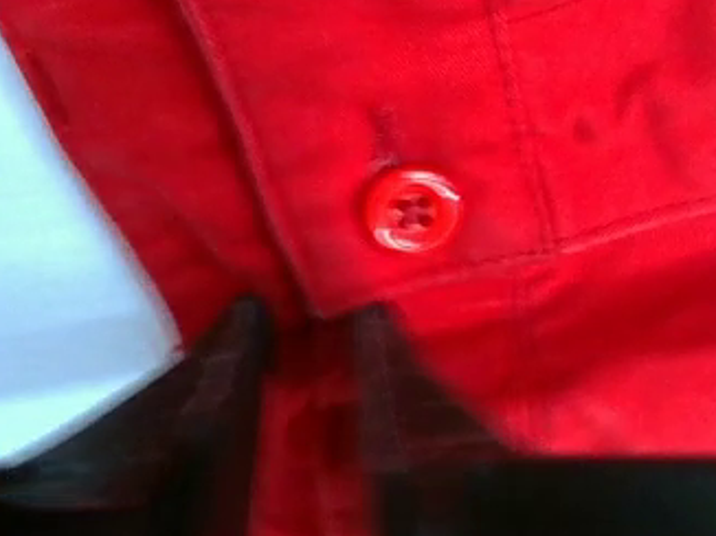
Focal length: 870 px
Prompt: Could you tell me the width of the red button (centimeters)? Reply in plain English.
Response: Close to 1.5 cm.

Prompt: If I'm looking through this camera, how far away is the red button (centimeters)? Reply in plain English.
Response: 12.8 cm, roughly.

